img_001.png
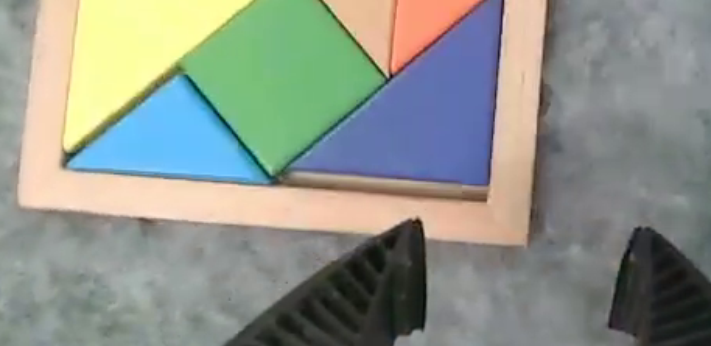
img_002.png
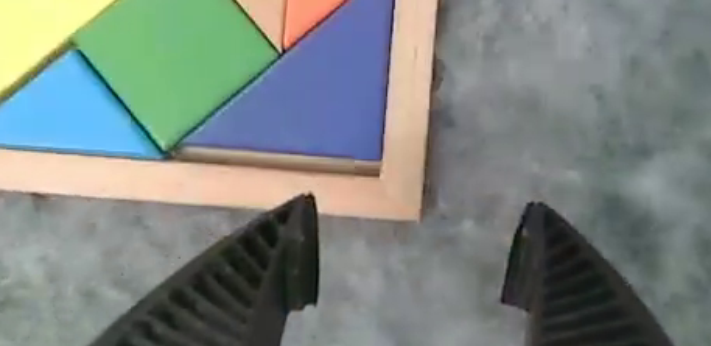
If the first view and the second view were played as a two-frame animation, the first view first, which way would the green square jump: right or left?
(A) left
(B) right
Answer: A
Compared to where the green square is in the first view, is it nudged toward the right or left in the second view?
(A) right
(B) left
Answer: B
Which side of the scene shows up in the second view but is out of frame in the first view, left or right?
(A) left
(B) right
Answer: B
